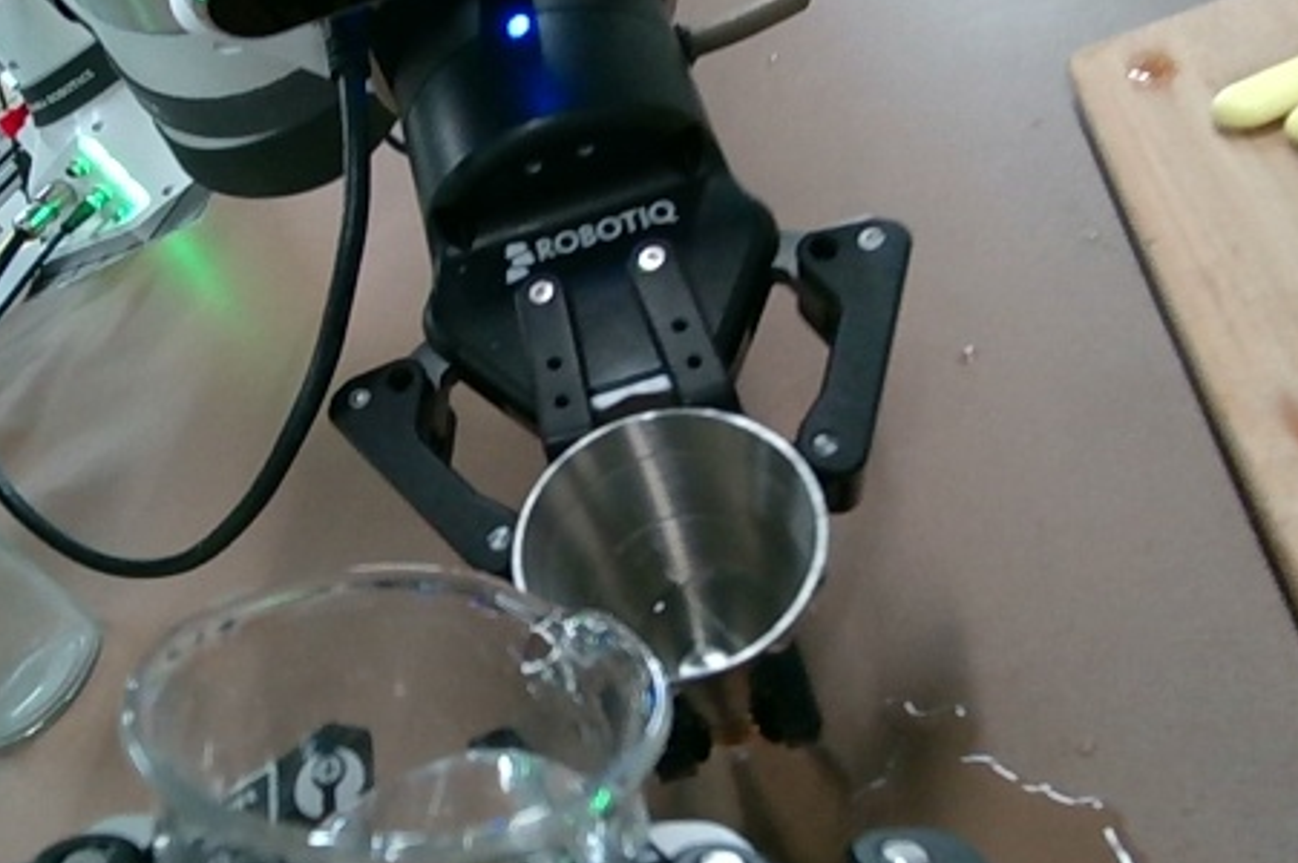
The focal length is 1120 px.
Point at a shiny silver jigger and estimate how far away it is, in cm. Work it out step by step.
Position in the image: (677, 522)
Edge pixels: (513, 559), (817, 581)
Size in the image = √((817 - 513)² + (581 - 559)²) = 305 px
Actual size ≈ 5.2 cm
Depth = focal length · actual size / size in the image = 1120 · 5.2 / 305 = 19.1 cm
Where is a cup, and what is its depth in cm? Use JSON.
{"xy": [395, 760], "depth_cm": 14.6}
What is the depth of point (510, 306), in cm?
25.8
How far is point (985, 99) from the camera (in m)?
0.466
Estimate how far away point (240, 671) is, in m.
0.138
